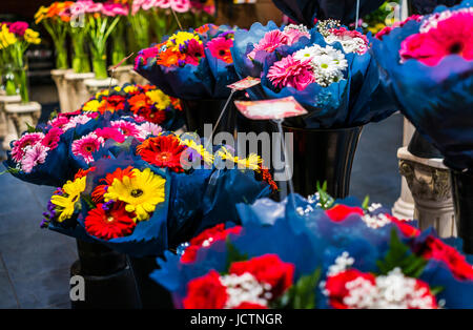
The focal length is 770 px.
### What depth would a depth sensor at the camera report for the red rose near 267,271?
3 ft.

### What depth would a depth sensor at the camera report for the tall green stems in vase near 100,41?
14 ft.

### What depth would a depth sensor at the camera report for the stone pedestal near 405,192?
8 ft.

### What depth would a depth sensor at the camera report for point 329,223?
4 ft.

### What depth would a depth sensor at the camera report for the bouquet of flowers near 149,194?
5 ft.

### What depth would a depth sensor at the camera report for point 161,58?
6 ft.

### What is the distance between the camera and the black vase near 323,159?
5 ft.

